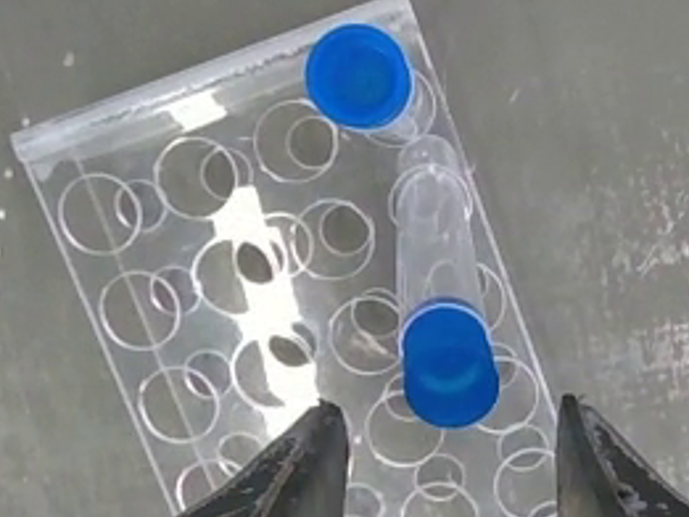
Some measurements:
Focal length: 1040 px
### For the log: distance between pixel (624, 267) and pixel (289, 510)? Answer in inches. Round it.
5 inches

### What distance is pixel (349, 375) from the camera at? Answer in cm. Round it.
23 centimetres

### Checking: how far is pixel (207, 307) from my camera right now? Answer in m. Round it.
0.23 metres

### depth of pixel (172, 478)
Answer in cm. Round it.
23 centimetres

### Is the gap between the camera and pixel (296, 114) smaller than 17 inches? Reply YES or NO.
YES

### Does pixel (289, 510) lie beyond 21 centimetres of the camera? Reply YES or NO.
NO

